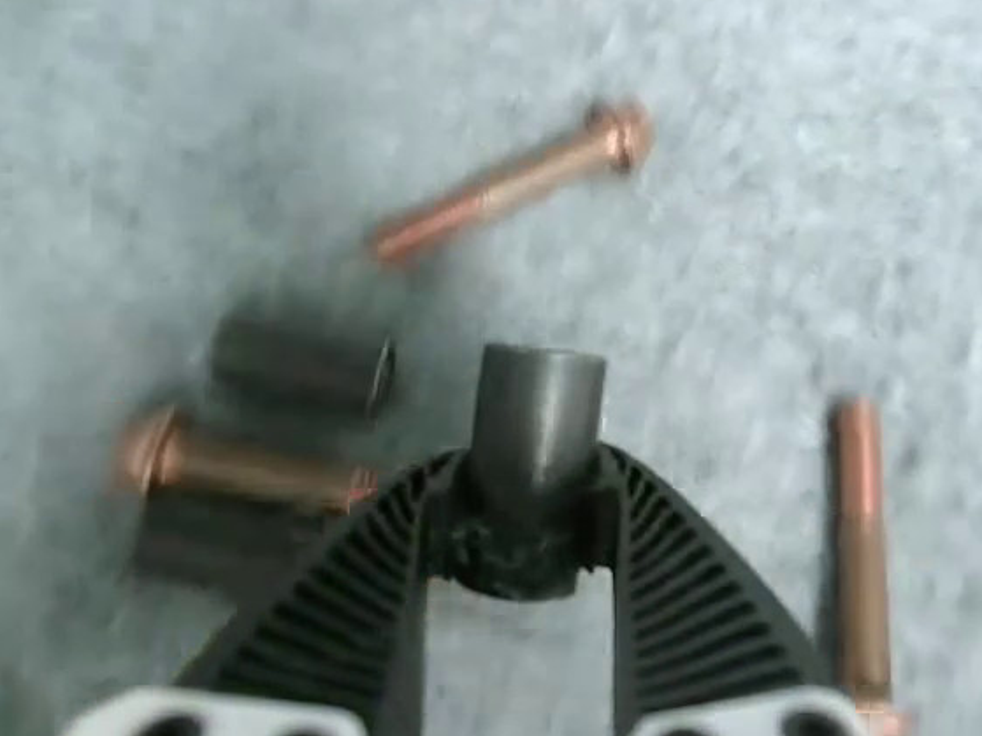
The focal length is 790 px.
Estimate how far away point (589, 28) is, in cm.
21.7
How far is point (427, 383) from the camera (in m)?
0.174
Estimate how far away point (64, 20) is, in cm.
19.6
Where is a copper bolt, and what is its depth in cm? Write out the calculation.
Pixel: (613, 139)
Opposite edges: (379, 229), (651, 123)
Apparent span = √((651 - 379)² + (229 - 123)²) = 292 px
Physical span ≈ 7.0 cm
Depth = focal length · physical span / apparent span = 790 · 7.0 / 292 = 18.9 cm
